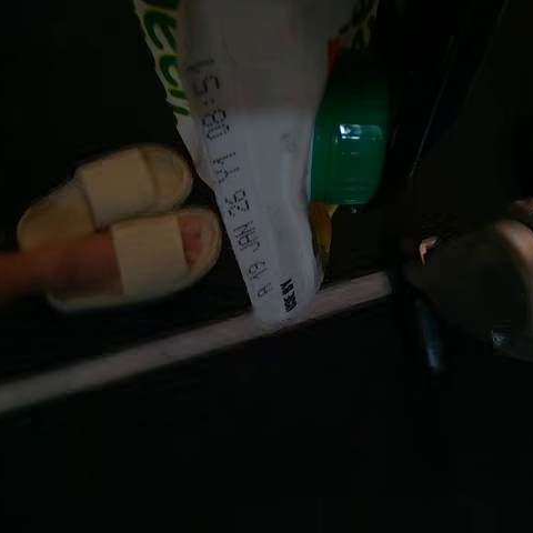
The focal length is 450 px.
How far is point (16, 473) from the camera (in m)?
0.562
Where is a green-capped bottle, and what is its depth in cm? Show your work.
Location: (350, 139)
Endpoints: (339, 204), (364, 51)
Span in pixels = √((364 − 339)² + (204 − 51)²) = 155 px
Real span ≈ 2.7 cm
Depth = focal length × real span / span in pixels = 450 × 2.7 / 155 = 7.8 cm
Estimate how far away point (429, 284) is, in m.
0.480
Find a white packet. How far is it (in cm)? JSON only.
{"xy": [241, 154], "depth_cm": 7.0}
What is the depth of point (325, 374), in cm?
54.3
